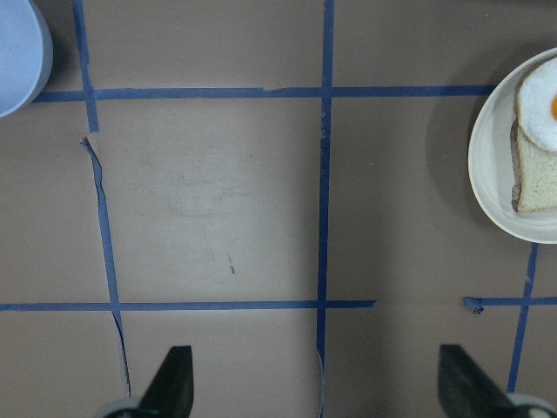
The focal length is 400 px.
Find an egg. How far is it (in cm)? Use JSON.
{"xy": [536, 97], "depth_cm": 38.3}
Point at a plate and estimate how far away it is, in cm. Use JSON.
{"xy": [490, 163], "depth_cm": 41.8}
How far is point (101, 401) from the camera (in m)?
0.50
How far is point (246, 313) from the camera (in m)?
0.47
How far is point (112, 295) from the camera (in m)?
0.47
